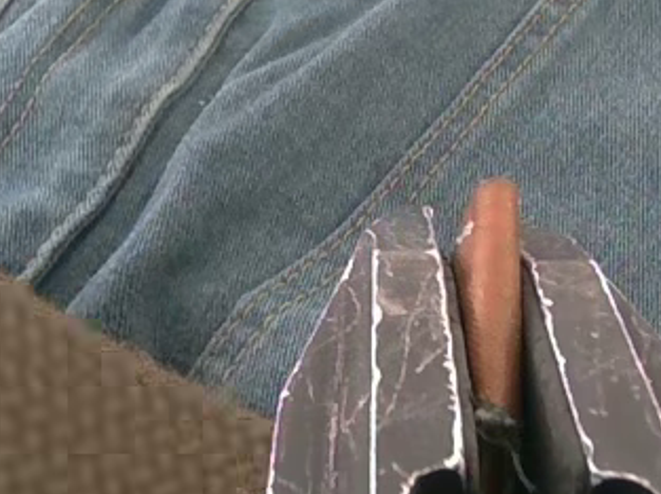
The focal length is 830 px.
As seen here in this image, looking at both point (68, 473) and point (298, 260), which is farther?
point (298, 260)

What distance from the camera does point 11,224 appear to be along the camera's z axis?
0.195 metres

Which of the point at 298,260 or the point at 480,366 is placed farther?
the point at 298,260

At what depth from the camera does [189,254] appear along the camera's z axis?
18.4cm

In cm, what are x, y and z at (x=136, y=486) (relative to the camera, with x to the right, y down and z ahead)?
(-2.9, 3.6, 13.3)

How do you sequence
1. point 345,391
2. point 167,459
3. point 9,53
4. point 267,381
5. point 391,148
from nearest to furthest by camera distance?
1. point 345,391
2. point 167,459
3. point 267,381
4. point 391,148
5. point 9,53

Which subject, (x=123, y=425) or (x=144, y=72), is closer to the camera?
(x=123, y=425)

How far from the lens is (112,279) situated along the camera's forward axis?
0.593ft

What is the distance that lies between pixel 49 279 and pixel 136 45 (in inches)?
2.80

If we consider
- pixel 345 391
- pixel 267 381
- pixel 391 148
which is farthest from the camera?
pixel 391 148

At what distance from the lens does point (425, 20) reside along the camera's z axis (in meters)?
0.212

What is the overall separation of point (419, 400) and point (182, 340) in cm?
11.7

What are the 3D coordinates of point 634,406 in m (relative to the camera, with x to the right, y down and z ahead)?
(0.024, 0.012, 0.064)

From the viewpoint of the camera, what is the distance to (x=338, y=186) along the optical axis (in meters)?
0.193

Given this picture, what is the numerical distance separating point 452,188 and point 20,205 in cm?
10.0

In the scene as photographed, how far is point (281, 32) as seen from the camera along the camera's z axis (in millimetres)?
218

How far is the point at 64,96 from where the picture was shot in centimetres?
21.6

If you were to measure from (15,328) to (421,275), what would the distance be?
0.089 meters

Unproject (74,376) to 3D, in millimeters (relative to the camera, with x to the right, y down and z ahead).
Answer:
(-41, 20, 140)

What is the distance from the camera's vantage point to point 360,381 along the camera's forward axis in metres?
0.066

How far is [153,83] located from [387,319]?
0.159m

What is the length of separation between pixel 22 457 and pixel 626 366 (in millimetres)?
101

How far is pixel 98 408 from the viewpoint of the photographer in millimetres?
139
